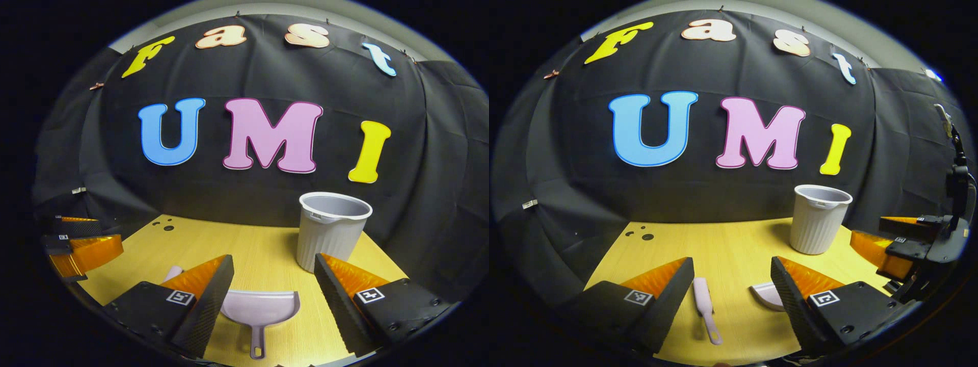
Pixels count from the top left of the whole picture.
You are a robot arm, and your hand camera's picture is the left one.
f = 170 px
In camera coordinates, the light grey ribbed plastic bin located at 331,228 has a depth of 33.0 cm.
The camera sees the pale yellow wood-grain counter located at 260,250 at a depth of 53.8 cm.
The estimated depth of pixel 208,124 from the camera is 54.1 cm.
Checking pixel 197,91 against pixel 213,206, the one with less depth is pixel 197,91.
